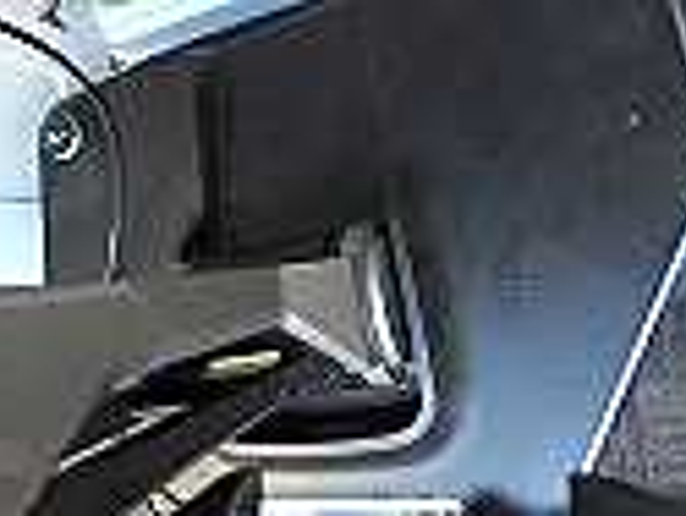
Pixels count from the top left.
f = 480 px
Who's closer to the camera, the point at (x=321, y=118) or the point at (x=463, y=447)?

the point at (x=463, y=447)

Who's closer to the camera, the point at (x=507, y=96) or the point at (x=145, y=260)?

the point at (x=507, y=96)

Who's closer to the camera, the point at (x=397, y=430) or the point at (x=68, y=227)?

the point at (x=397, y=430)

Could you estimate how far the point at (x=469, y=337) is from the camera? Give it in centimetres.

around 38.9 centimeters

